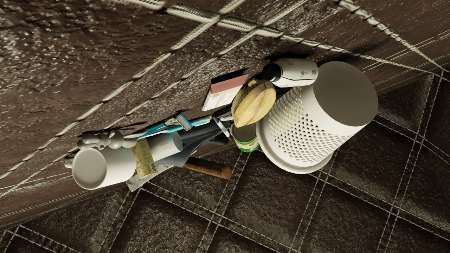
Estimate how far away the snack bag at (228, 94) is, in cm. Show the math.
Edge pixels: (202, 110), (249, 74)
Actual span across the view: about 9.3 cm
Span in pixels = sqrt((249 - 202)^2 + (110 - 74)^2) = 59 px
Focal length: about 320 px
Depth = focal length * actual span / span in pixels = 320 * 9.3 / 59 = 50.4 cm
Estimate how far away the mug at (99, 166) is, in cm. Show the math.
Edge pixels: (71, 173), (135, 159)
Actual span across the view: about 12.2 cm
Span in pixels = sqrt((135 - 71)^2 + (173 - 159)^2) = 66 px
Depth = focal length * actual span / span in pixels = 320 * 12.2 / 66 = 59.2 cm
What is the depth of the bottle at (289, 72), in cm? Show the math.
Edge pixels: (261, 73), (318, 70)
Actual span across the view: about 8.1 cm
Span in pixels = sqrt((318 - 261)^2 + (73 - 70)^2) = 57 px
Depth = focal length * actual span / span in pixels = 320 * 8.1 / 57 = 45.5 cm
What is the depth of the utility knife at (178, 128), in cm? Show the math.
Edge pixels: (137, 138), (211, 116)
Actual span across the view: about 15.6 cm
Span in pixels = sqrt((211 - 137)^2 + (138 - 116)^2) = 77 px
Depth = focal length * actual span / span in pixels = 320 * 15.6 / 77 = 64.8 cm
